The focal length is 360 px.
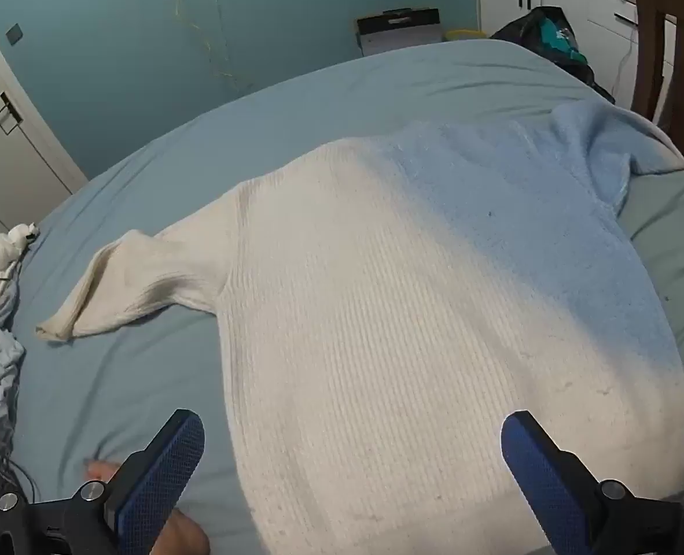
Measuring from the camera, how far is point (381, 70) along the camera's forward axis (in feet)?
2.728

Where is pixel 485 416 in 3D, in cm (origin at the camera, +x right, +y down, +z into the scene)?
(14.5, 13.8, 31.8)

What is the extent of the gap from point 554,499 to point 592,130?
699mm

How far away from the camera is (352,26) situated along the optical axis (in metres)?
1.509

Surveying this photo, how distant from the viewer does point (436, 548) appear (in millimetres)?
257

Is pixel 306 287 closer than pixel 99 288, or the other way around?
pixel 306 287

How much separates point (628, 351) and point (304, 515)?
1.348 ft

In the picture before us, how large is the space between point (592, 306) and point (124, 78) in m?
2.036

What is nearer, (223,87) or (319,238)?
(319,238)

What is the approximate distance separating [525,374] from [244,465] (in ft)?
1.039

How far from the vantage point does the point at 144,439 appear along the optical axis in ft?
1.266

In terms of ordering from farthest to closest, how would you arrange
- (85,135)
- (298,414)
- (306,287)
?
(85,135) → (306,287) → (298,414)

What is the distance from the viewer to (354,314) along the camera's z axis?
16.38 inches

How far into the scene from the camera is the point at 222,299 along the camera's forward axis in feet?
1.516

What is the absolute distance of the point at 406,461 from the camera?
0.311m

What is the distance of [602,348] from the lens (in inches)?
12.88

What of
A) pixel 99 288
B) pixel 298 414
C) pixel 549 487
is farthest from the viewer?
pixel 99 288

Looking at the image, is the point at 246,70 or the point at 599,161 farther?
the point at 246,70

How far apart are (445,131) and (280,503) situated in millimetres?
634

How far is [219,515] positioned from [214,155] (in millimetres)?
700

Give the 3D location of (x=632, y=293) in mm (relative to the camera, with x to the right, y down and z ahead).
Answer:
(378, 12, 352)

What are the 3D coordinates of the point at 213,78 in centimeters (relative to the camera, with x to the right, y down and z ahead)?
(-65.9, -102.7, 153.6)

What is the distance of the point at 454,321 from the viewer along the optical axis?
0.384 meters
